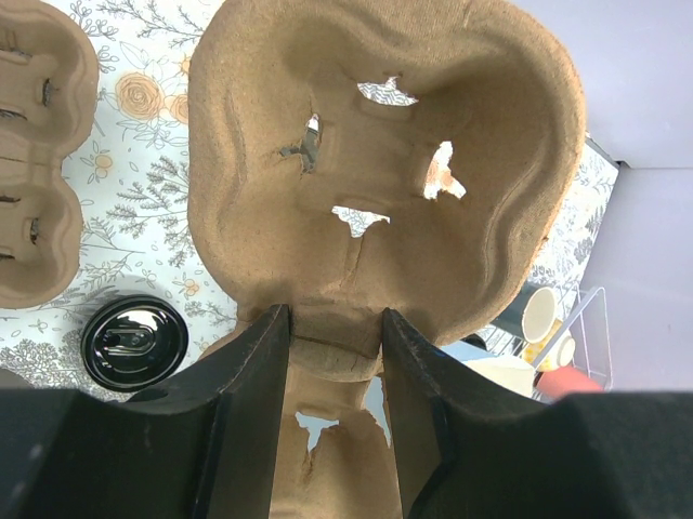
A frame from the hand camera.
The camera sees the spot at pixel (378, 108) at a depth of 15 centimetres.
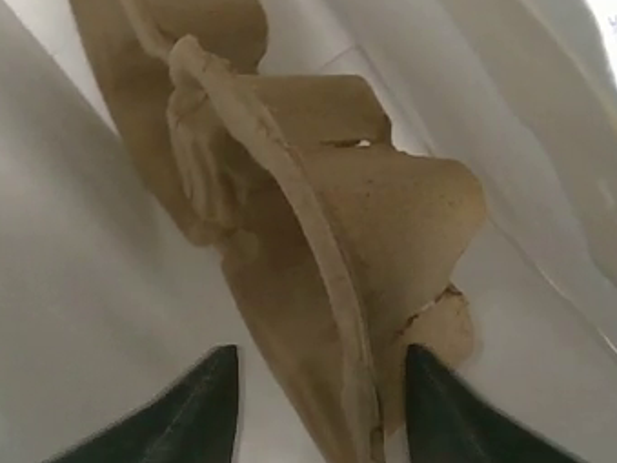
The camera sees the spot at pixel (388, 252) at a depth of 14 centimetres.
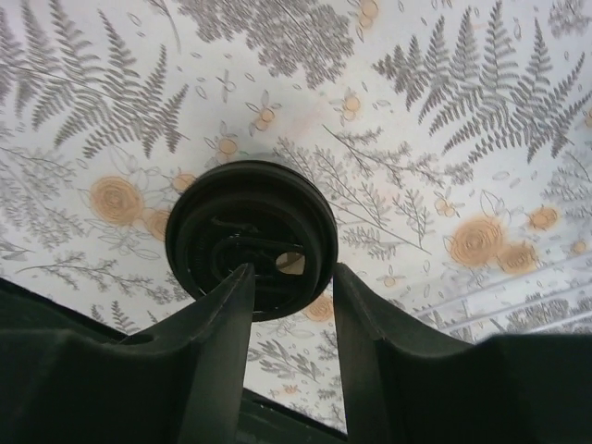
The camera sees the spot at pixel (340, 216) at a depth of 29 centimetres.
